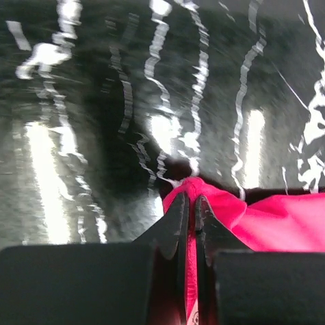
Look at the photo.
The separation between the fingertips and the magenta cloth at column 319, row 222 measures 11.3 cm.
